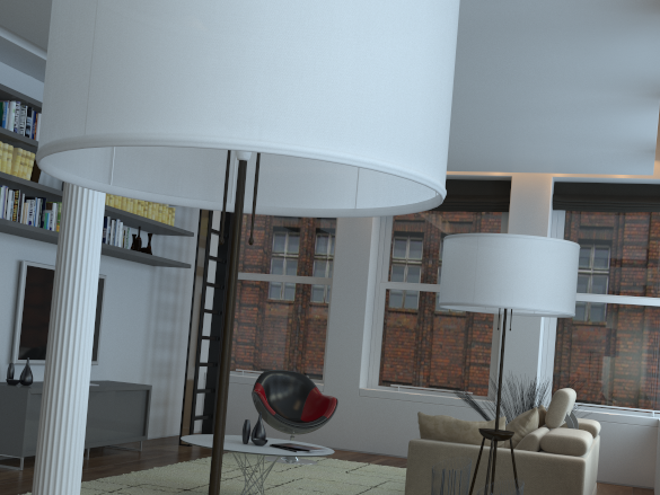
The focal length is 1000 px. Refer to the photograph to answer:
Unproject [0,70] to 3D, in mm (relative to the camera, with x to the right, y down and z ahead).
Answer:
(-2451, -1320, 7354)

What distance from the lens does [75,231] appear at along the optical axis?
381cm

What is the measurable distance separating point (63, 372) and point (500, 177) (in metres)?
7.49

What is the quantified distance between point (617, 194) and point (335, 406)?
369cm

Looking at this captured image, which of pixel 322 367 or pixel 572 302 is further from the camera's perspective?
pixel 322 367

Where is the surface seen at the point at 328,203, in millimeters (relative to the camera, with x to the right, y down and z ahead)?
(-3, -89, 2045)

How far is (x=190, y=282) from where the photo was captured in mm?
10731

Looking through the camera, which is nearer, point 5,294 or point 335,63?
point 335,63

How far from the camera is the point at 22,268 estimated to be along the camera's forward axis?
764 centimetres

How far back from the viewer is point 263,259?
11.6 metres

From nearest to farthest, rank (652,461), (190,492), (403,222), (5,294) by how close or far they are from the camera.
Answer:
(190,492), (5,294), (652,461), (403,222)

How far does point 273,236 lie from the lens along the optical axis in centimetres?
1156

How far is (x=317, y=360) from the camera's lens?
11.2 m

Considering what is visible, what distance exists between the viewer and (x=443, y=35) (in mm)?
1607

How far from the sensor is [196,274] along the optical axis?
9830 mm

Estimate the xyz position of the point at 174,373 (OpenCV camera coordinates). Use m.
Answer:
(-1.65, 1.34, 10.45)

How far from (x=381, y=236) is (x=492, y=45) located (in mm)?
5066

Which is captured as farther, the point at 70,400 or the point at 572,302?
the point at 572,302

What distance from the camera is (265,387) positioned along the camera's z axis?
9.31 metres

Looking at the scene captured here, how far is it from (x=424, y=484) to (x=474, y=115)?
129 inches

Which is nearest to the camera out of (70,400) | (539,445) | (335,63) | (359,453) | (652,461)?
(335,63)

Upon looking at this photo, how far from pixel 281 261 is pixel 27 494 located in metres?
5.80

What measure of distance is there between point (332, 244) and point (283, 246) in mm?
581
